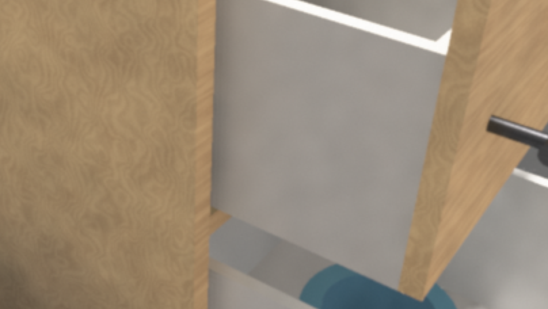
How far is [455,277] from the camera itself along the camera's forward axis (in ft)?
1.963

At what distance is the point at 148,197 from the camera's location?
402 mm

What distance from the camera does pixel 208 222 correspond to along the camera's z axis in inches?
15.88

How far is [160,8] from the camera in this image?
34.1 cm

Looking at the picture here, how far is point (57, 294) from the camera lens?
1.619ft

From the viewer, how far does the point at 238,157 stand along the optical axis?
1.263ft

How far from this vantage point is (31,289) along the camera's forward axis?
20.00 inches

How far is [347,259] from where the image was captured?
1.231 ft

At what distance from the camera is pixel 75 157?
0.421m
